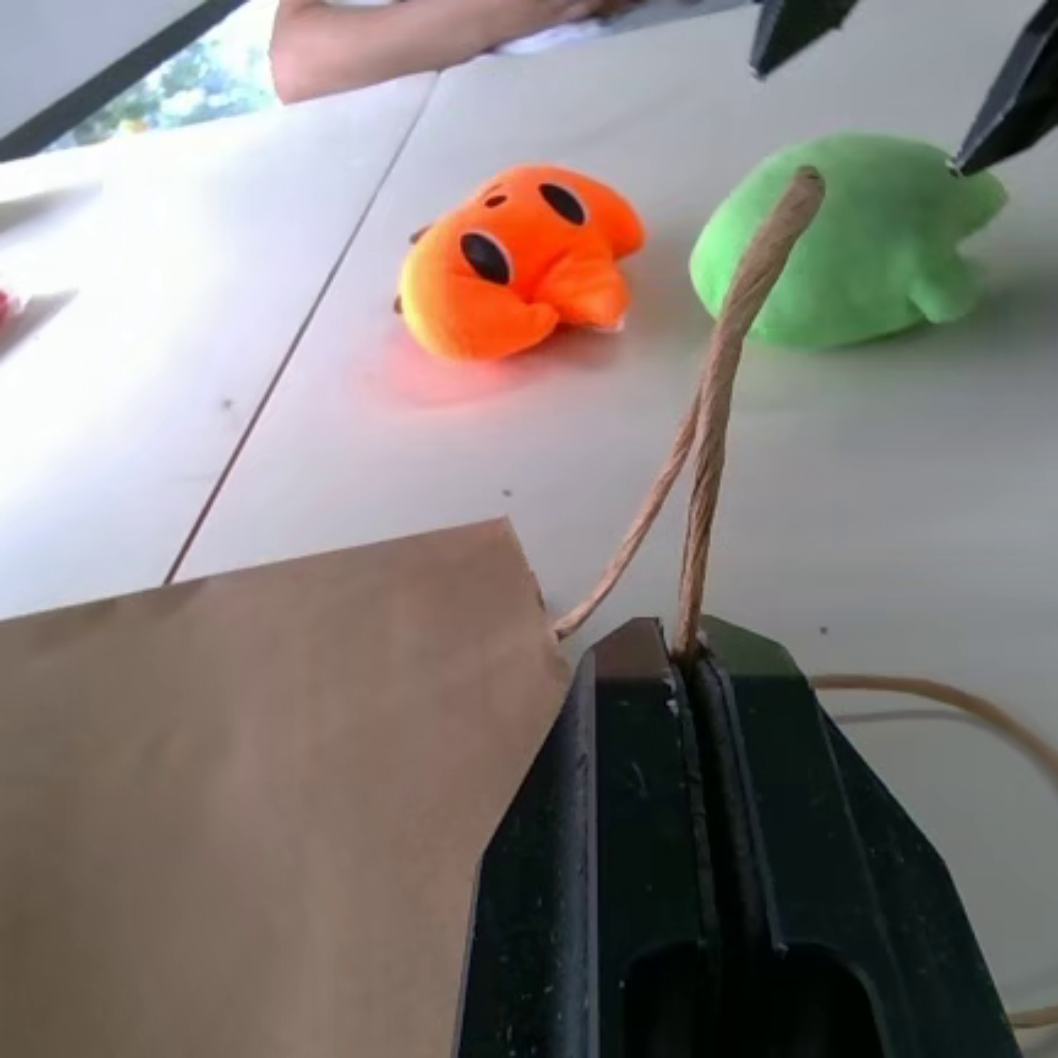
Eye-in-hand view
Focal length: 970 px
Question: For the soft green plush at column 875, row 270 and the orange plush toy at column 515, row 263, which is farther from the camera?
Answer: the orange plush toy

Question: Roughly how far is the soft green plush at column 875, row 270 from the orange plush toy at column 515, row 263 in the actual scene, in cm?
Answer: roughly 11.8 cm

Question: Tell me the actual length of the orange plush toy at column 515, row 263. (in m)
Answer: roughly 0.092 m

